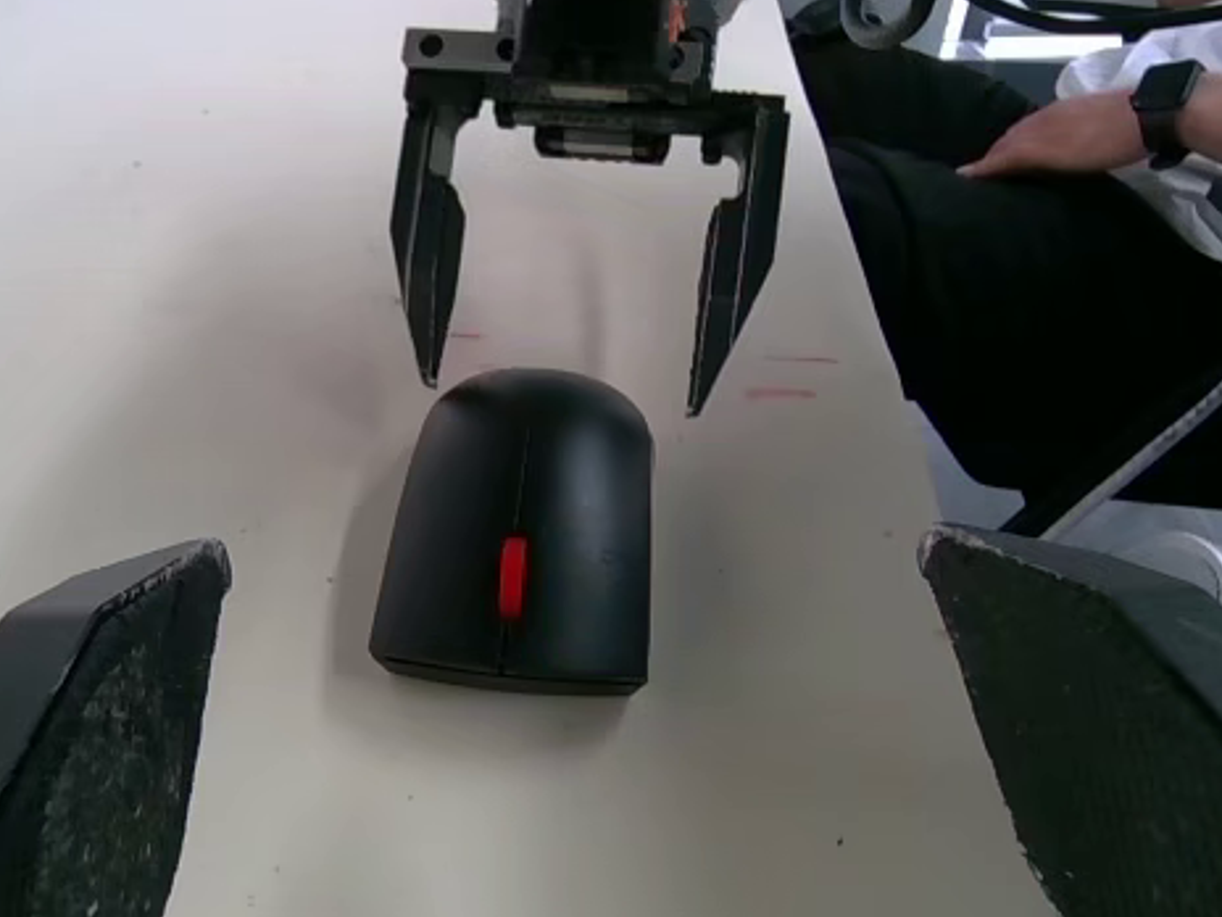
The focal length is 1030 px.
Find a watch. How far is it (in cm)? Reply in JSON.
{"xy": [1168, 83], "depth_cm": 81.7}
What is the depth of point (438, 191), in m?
0.28
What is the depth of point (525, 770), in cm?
20.9
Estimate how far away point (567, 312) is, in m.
0.35
